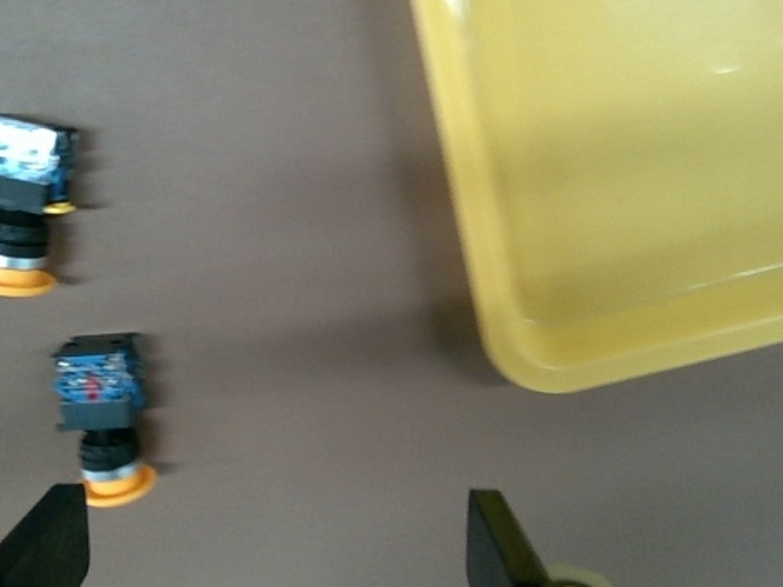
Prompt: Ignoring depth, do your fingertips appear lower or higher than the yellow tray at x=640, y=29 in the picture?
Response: Lower.

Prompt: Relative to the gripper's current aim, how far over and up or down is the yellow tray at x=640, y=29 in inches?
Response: Right: 6 inches, then up: 6 inches.

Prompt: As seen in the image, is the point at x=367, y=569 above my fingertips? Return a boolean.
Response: False.

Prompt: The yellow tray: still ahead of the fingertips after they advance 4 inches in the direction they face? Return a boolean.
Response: True

